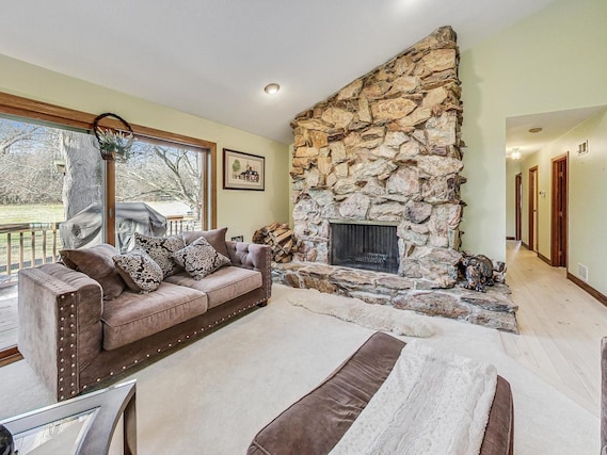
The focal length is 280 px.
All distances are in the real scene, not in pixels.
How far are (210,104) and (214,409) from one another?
10.6 feet

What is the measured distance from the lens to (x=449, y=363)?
1.34 metres

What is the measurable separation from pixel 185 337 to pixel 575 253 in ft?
16.7

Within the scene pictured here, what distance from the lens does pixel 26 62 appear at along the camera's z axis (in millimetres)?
2319

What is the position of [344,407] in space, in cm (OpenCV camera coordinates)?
(16, 71, 108)

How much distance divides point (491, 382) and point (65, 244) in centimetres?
348

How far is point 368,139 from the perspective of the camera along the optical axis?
12.0ft

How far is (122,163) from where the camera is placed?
303cm

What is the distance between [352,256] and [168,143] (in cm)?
277

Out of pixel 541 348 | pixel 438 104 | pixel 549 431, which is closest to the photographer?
pixel 549 431

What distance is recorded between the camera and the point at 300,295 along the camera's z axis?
3.44m

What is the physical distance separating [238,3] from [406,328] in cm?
316

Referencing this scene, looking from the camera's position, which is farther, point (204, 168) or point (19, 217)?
point (204, 168)

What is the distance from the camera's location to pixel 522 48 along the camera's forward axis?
3.23 metres

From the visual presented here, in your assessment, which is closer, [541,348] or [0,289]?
[541,348]

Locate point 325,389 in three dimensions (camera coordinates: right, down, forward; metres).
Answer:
(0.10, 0.69, 1.18)

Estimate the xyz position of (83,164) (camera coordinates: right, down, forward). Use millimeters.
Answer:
(-2092, -603, 2802)

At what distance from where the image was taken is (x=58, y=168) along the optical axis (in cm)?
269

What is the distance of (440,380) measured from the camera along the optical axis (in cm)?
123

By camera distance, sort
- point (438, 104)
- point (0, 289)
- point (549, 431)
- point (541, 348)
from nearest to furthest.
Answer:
point (549, 431) < point (541, 348) < point (0, 289) < point (438, 104)

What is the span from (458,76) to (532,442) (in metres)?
3.88

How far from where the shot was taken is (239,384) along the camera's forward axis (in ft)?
6.08

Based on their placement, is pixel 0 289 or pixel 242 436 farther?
pixel 0 289
